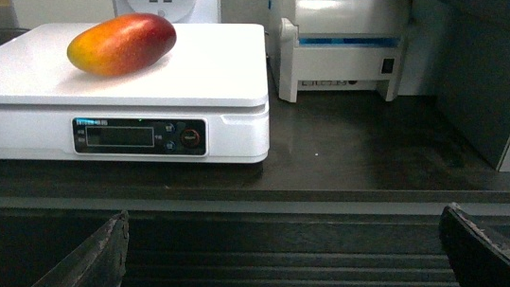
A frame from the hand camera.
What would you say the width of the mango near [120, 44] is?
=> Roughly 0.057 m.
